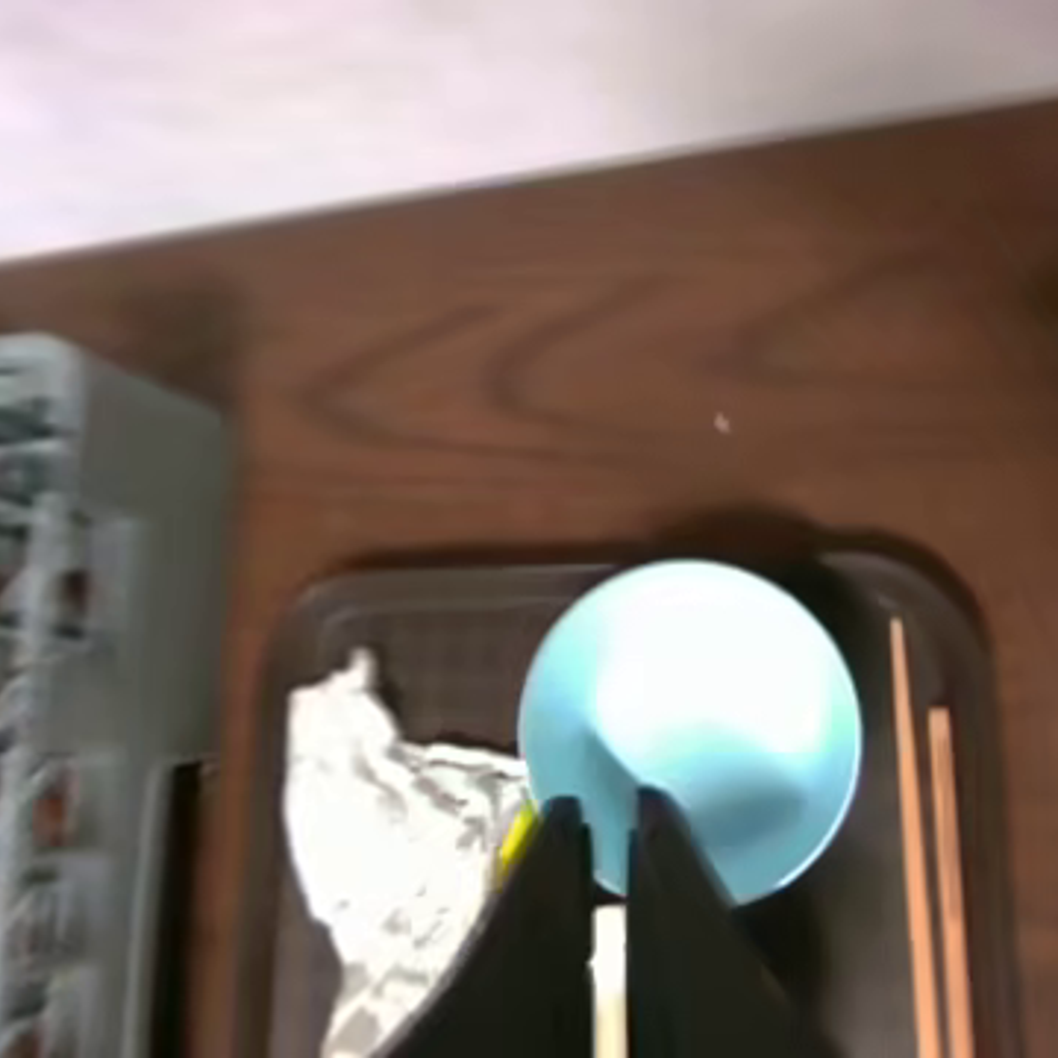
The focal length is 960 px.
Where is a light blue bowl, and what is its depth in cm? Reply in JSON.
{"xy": [692, 695], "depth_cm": 38.3}
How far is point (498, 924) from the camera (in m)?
0.068
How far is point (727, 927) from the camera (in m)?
0.067
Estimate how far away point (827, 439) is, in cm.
39.7
